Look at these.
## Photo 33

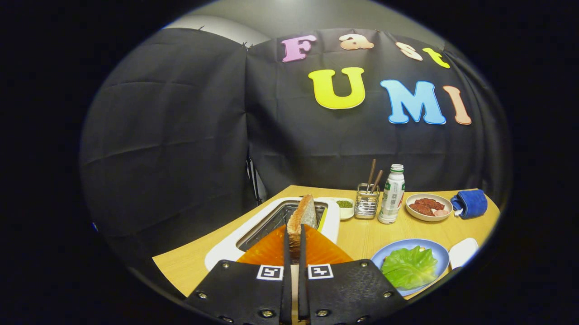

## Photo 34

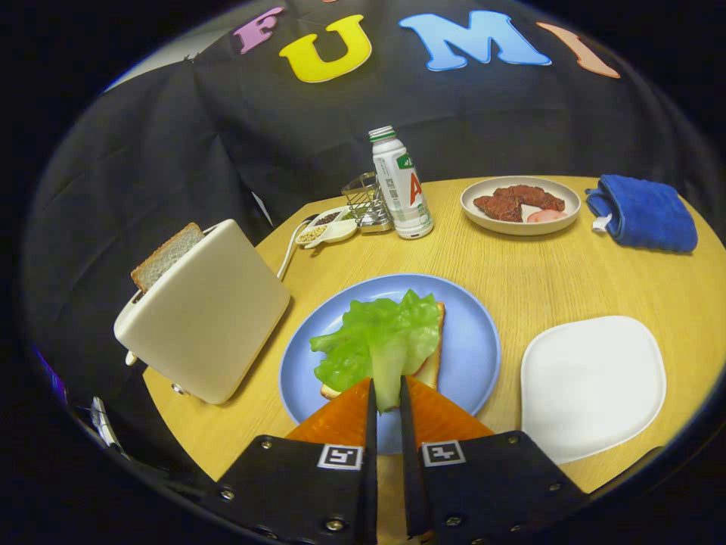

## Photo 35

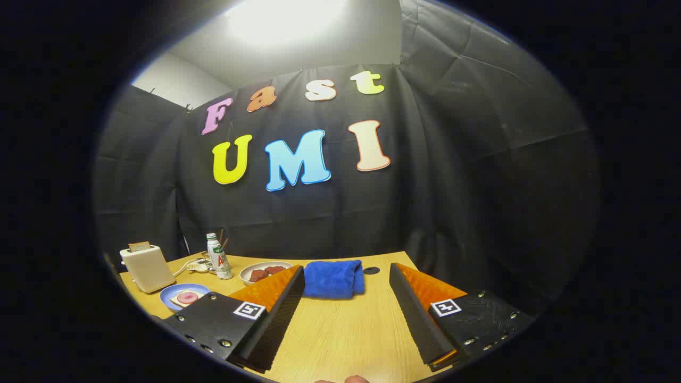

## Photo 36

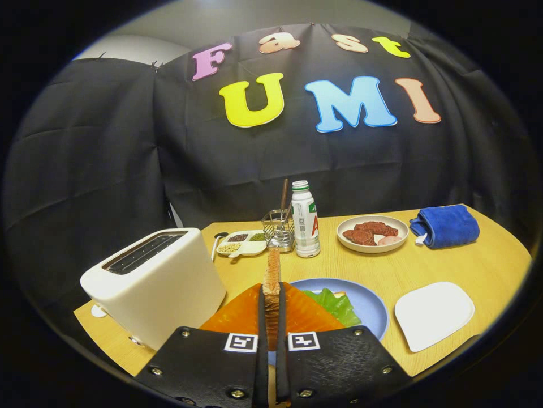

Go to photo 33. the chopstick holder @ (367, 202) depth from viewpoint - 425 mm
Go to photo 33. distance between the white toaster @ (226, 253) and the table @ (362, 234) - 356 mm
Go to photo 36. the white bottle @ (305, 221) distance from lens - 413 mm
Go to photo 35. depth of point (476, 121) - 491 mm
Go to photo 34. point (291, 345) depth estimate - 239 mm
